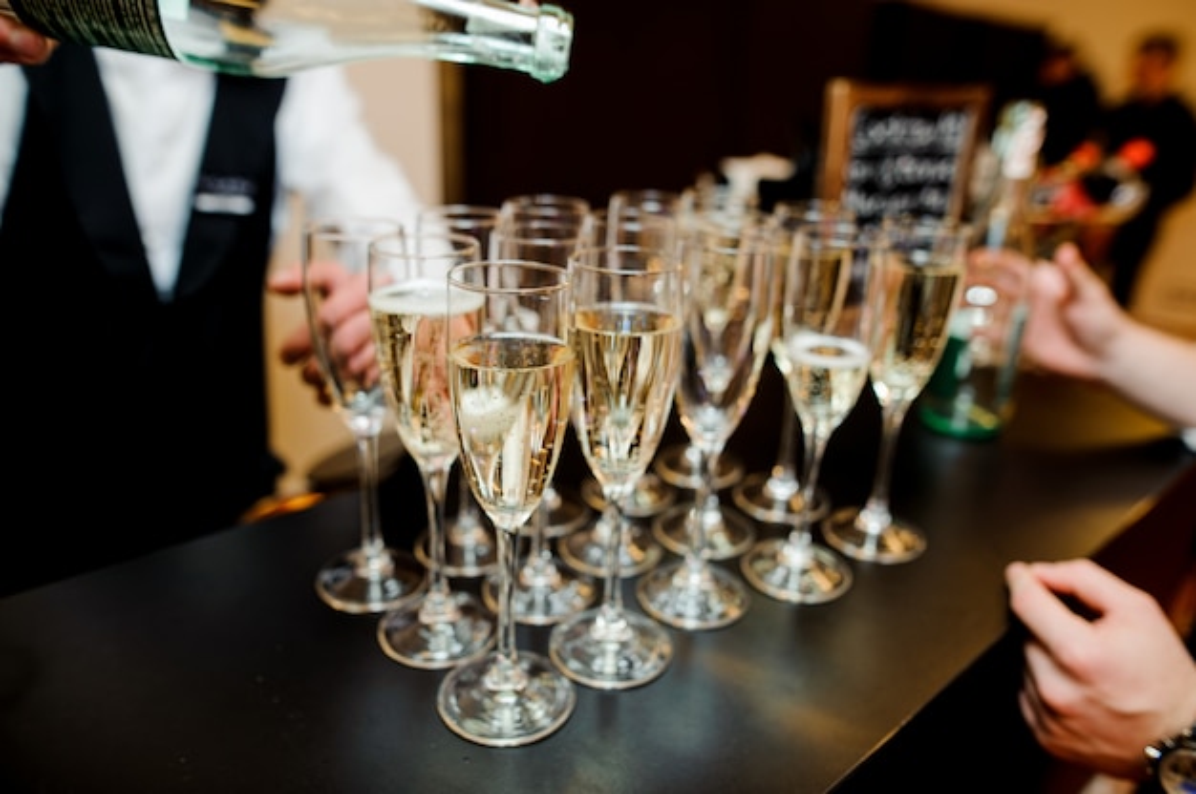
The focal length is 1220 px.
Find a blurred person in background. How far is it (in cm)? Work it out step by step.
Position in the image: (1166, 159)
Opposite edges: (1128, 306), (1164, 33)
Apparent size = √((1164 − 1128)² + (306 − 33)²) = 275 px
Actual size ≈ 76.7 cm
Distance = focal length × actual size / apparent size = 1220 × 76.7 / 275 = 340.3 cm
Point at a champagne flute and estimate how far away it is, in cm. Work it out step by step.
Position in the image: (509, 474)
Opposite edges: (505, 745), (512, 260)
Apparent size = √((512 − 505)² + (745 − 260)²) = 485 px
Actual size ≈ 24.9 cm
Distance = focal length × actual size / apparent size = 1220 × 24.9 / 485 = 62.6 cm
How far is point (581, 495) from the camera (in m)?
0.856
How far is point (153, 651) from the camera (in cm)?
67.6
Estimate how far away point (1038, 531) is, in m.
0.822
